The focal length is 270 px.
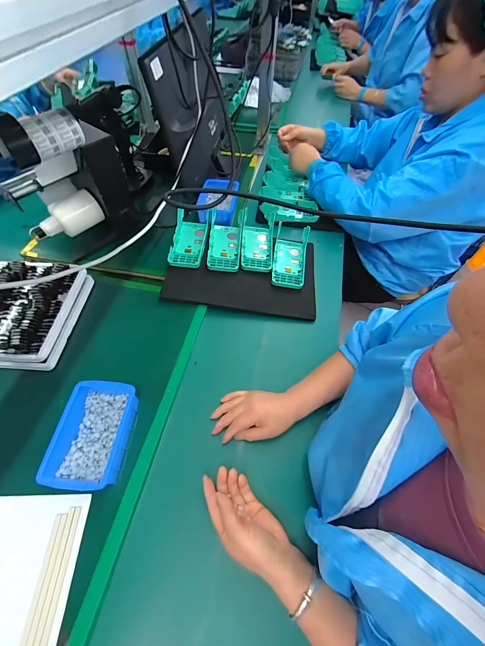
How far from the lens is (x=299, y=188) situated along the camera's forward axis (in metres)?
0.84

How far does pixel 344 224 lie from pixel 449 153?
25.5cm

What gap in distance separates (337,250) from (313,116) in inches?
38.02

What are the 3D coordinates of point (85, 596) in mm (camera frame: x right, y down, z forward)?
(-203, 354, 353)

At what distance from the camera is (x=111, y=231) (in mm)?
688

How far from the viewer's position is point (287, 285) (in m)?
0.62

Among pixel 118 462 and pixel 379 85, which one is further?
pixel 379 85

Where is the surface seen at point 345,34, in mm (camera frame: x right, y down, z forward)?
(661, -1859, 1751)

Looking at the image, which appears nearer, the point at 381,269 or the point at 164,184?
the point at 164,184

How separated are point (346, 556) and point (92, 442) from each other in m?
0.38

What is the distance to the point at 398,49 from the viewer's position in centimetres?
119.0

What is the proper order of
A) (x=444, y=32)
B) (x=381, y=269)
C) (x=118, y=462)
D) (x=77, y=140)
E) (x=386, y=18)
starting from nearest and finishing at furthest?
(x=118, y=462), (x=77, y=140), (x=444, y=32), (x=381, y=269), (x=386, y=18)

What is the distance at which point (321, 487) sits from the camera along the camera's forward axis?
370 mm

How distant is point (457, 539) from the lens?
18.2 centimetres

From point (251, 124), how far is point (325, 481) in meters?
1.28

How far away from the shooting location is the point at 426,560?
181 millimetres

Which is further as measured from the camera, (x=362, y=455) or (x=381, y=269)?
(x=381, y=269)

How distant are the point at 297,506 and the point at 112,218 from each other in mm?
719

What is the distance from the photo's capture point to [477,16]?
21.38 inches

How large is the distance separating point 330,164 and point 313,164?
52mm

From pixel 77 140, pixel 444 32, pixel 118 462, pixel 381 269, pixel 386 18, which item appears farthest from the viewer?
pixel 386 18

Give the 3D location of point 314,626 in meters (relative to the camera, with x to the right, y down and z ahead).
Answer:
(0.080, 0.339, 0.303)

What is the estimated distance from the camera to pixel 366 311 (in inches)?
53.17
